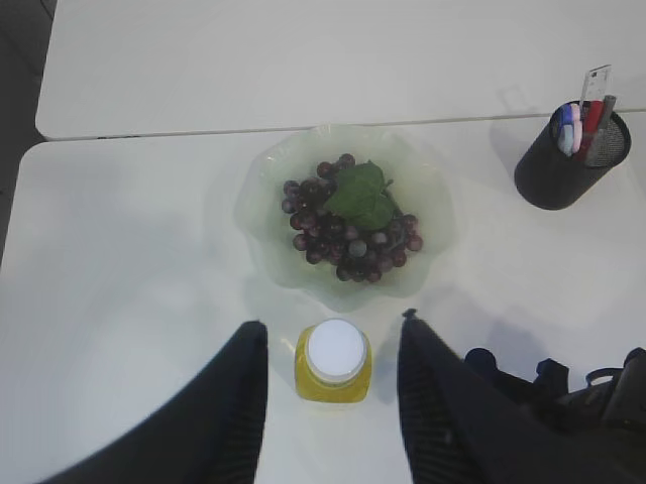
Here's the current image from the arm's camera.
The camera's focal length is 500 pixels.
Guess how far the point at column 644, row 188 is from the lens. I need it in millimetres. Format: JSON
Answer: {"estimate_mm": 610}
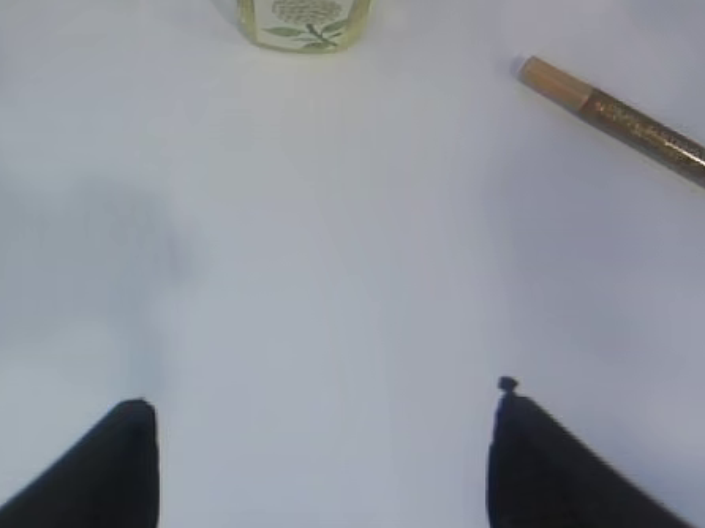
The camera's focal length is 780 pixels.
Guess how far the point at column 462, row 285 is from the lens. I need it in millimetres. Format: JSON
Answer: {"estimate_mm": 362}
